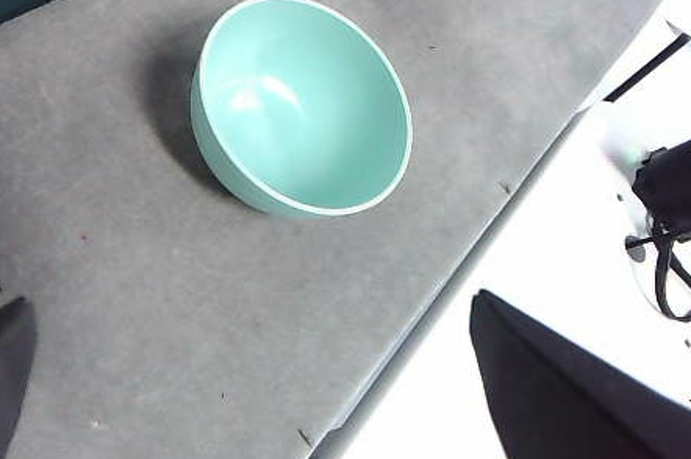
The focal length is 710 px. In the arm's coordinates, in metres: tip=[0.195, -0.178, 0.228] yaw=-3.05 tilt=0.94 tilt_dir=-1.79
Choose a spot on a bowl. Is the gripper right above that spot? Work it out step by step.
Bowl: pixel (300, 111)
Spot straight below the gripper: (63, 451)
Error right in the picture ≈ 0.109 m
Error up in the picture ≈ 0.182 m
Picture right, in the arm's axes = (cos(yaw), sin(yaw)) = (cos(-3.05), sin(-3.05)) = (-0.996, -0.091)
Picture up, in the arm's axes = (-sin(yaw), cos(yaw)) = (0.091, -0.996)
Move = error right × picture right + error up × picture up = 0.109 × (-0.996, -0.091) + 0.182 × (0.091, -0.996) = (-0.092, -0.191) m
Target = tip + move = (0.195, -0.178) + (-0.092, -0.191) = (0.103, -0.369) m
Distance to move = √((-0.092)² + (-0.191)²) = 0.212 m
Lined up (within 0.02 m)? 0.212 ≥ 0.02, so no
